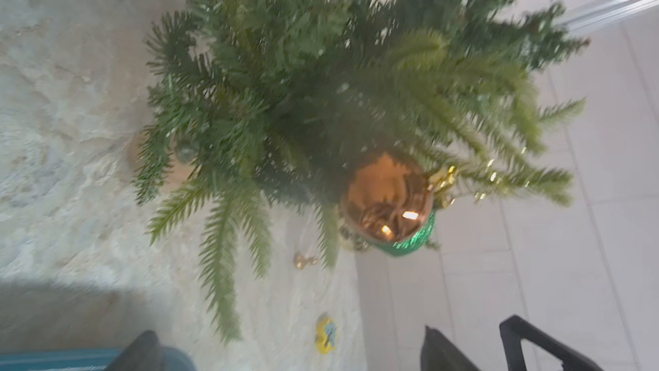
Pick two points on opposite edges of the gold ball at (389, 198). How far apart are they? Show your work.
Physical span ~ 5.1 cm
Edge pixels: (370, 237), (409, 158)
Apparent span = sqrt((409 - 370)**2 + (237 - 158)**2) = 88 px
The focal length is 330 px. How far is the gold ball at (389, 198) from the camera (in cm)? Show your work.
Distance from the camera = focal length * physical span / apparent span = 330 * 5.1 / 88 = 19.1 cm
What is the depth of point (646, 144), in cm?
55.7
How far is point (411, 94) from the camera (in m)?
0.205
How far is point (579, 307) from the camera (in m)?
0.568
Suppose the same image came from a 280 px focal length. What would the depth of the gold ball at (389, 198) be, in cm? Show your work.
Distance from the camera = focal length * physical span / apparent span = 280 * 5.1 / 88 = 16.2 cm
